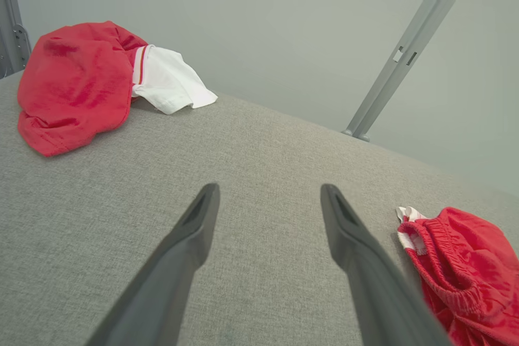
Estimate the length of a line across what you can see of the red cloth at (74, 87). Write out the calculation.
Physical size ~ 12.1 cm
Opposite edges: (22, 74), (130, 102)
Size in pixels = sqrt((130 - 22)**2 + (102 - 74)**2) = 112 px
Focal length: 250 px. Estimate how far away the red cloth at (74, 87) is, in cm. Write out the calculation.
Depth = focal length * physical size / size in pixels = 250 * 12.1 / 112 = 27.0 cm
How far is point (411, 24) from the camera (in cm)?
56.3
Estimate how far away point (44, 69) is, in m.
0.249
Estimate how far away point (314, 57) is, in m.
0.623
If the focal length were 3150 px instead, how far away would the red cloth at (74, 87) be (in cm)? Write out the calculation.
Depth = focal length * physical size / size in pixels = 3150 * 12.1 / 112 = 340.3 cm
